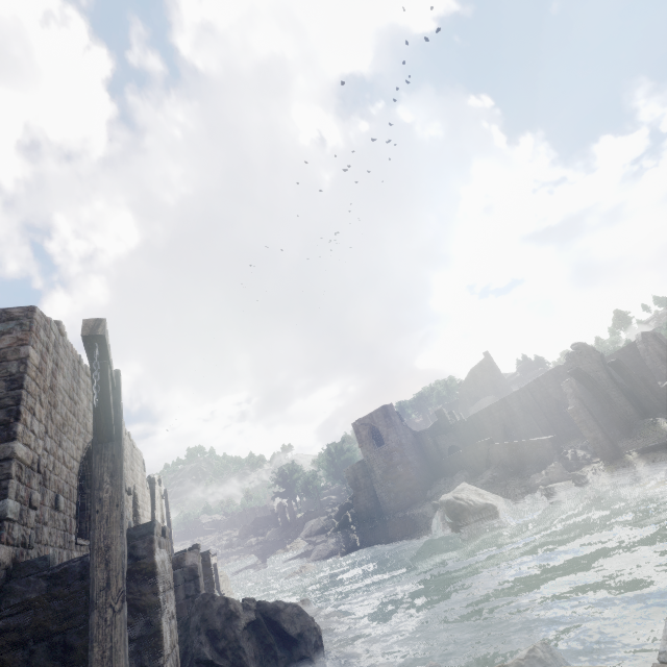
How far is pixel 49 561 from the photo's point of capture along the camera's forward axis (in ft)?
19.4

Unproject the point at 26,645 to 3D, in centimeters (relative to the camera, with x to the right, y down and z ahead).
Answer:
(-487, 495, 529)

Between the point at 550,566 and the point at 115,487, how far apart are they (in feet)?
60.9

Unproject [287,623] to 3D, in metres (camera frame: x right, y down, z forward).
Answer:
(-1.32, 8.29, 9.52)

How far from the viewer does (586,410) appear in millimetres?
23922

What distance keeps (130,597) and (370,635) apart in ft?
29.2

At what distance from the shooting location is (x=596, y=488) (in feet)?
66.2

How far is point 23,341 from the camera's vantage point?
7.45m

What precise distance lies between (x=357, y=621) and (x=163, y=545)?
9.15m

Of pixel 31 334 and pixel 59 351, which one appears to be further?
pixel 59 351

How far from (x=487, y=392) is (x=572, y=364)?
171 ft

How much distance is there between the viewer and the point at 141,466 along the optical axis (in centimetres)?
2123

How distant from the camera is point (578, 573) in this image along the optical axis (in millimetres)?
13117

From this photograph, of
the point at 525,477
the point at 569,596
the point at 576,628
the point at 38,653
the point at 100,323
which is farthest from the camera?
the point at 525,477

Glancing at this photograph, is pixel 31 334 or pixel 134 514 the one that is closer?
pixel 31 334

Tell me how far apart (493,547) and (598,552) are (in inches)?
273

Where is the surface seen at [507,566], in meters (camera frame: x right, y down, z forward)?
(8.73, 11.72, 16.78)

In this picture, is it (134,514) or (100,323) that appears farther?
(134,514)

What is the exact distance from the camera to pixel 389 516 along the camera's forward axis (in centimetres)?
3825

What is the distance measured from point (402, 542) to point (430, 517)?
3548 mm

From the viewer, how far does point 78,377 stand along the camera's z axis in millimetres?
11703

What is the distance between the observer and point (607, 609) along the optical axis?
384 inches

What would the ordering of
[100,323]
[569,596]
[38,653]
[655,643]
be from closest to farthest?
[100,323] < [38,653] < [655,643] < [569,596]
